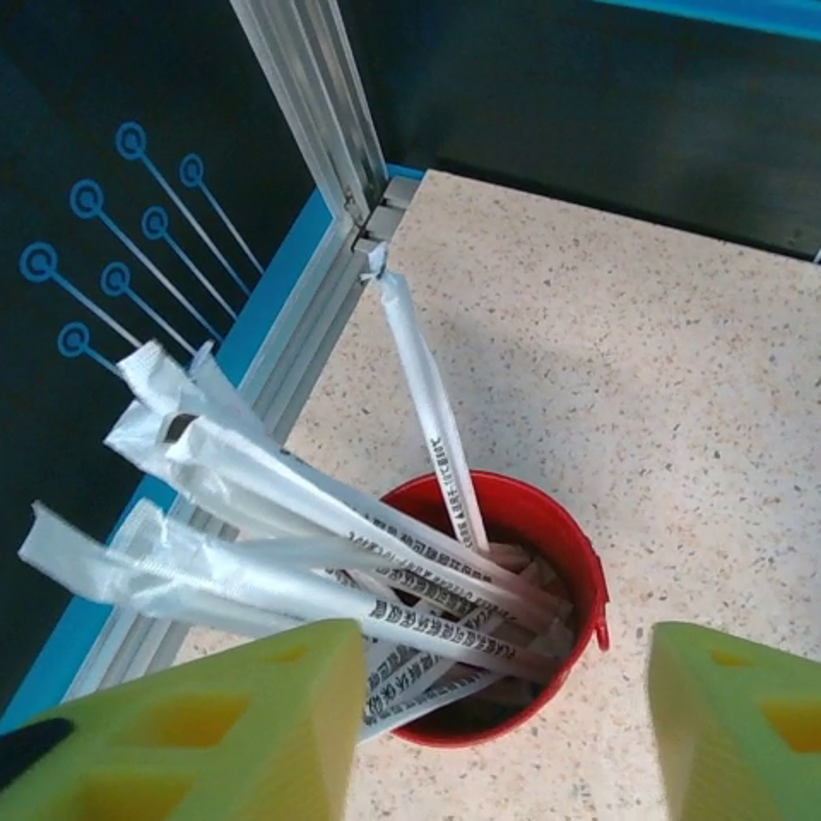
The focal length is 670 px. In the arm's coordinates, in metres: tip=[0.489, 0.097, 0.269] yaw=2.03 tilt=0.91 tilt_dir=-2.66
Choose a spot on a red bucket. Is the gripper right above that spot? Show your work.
Red bucket: pixel (578, 551)
Where the gripper would land: (526, 697)
Gap right in the picture ≈ 0.021 m
Gap up in the picture ≈ 0.047 m
Picture right, in the arm's axes = (cos(yaw), sin(yaw)) = (cos(2.03), sin(2.03)) = (-0.443, 0.896)
Picture up, in the arm's axes = (-sin(yaw), cos(yaw)) = (-0.896, -0.443)
Move = gap right × picture right + gap up × picture up = 0.021 × (-0.443, 0.896) + 0.047 × (-0.896, -0.443) = (-0.051, -0.002) m
Goal = tip + move = (0.489, 0.097) + (-0.051, -0.002) = (0.438, 0.095) m
Distance to move = √((-0.051)² + (-0.002)²) = 0.051 m
Lined up (within 0.02 m)? 0.051 ≥ 0.02, so no
